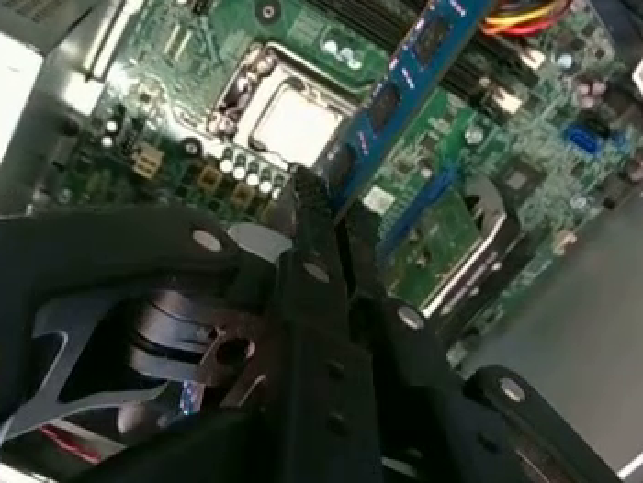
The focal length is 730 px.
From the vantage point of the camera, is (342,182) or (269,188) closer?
(342,182)

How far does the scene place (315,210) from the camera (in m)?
0.15

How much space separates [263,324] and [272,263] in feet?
0.06

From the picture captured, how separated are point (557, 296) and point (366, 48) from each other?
160 millimetres

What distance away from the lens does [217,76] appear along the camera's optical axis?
33.8 cm

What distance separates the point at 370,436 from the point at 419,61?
3.72 inches

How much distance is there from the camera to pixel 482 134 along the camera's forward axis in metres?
0.36

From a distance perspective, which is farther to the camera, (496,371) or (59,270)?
(496,371)

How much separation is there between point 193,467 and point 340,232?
8.6 cm

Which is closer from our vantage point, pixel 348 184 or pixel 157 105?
pixel 348 184

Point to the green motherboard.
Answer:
(234, 46)

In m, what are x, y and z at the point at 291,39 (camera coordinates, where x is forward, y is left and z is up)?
(0.332, 0.014, 0.090)

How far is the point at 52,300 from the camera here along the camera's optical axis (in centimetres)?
8.4

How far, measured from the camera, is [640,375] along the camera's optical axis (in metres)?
0.31

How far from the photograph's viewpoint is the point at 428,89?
151mm

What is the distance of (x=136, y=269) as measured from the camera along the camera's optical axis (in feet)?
0.32

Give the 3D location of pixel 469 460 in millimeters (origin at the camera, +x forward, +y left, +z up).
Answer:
(89, -18, -27)

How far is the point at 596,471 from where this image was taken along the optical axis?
0.11 meters
